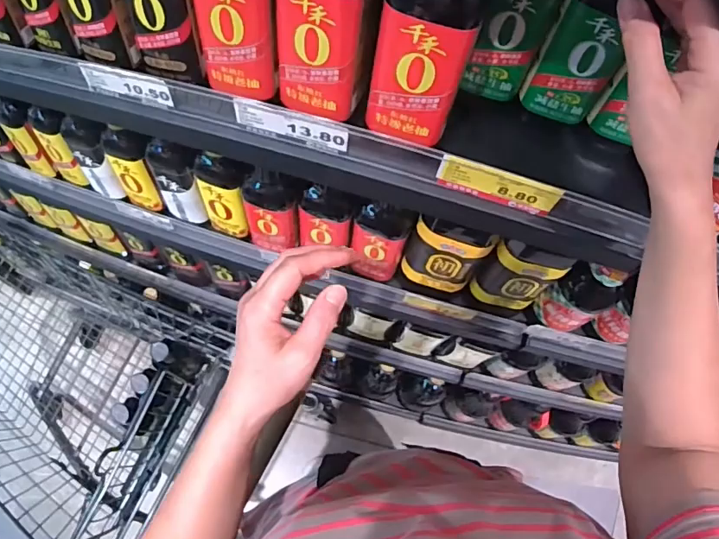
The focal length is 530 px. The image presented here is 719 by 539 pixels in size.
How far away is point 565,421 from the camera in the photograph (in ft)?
3.632

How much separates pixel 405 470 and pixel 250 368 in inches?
6.48

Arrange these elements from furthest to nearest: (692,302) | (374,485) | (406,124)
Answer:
(374,485) → (406,124) → (692,302)

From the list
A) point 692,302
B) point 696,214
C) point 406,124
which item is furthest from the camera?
point 406,124

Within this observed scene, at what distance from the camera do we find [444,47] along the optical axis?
288 millimetres

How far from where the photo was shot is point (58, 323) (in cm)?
100.5

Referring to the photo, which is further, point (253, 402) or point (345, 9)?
point (253, 402)

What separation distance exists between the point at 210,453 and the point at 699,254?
1.197ft

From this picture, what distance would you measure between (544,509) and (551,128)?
0.310 meters

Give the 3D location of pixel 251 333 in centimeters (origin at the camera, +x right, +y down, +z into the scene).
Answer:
(-7.6, 4.5, 36.9)

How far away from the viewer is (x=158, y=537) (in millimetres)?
370

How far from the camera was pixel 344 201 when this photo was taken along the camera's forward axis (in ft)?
1.763

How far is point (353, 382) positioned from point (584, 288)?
74.1cm

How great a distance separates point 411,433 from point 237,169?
3.441 feet

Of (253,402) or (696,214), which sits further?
(253,402)

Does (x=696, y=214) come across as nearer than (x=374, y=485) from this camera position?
Yes

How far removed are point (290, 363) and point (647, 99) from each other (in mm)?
285

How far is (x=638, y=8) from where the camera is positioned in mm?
240

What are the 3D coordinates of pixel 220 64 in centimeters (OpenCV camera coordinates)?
(-10.2, -14.7, 35.5)

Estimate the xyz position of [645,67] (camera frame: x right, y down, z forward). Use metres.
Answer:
(0.154, -0.107, 0.241)

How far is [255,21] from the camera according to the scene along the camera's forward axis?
31.5 cm

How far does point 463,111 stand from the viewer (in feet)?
1.400

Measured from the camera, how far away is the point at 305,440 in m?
1.341
